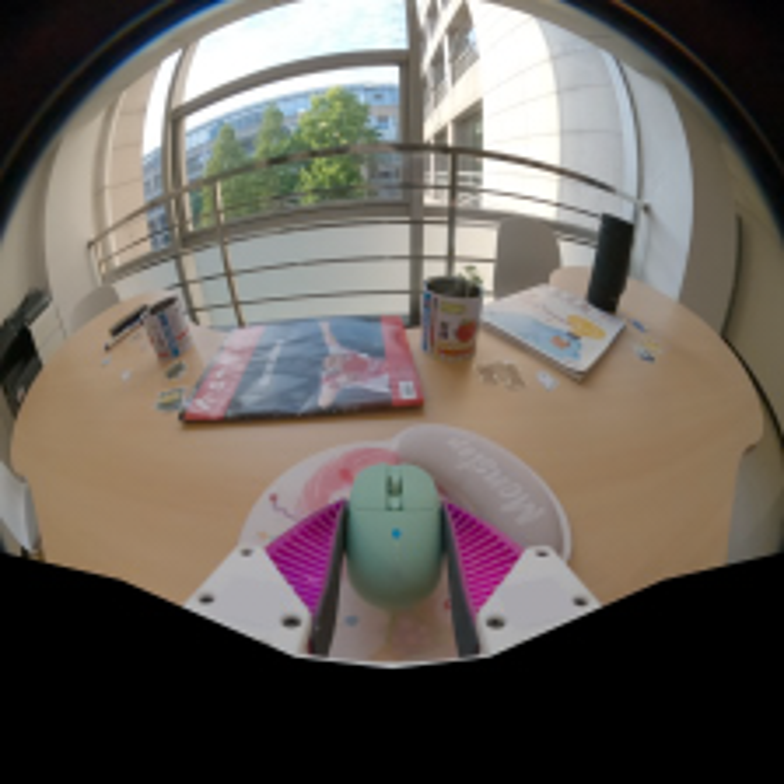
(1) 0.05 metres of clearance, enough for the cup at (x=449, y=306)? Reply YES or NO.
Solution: NO
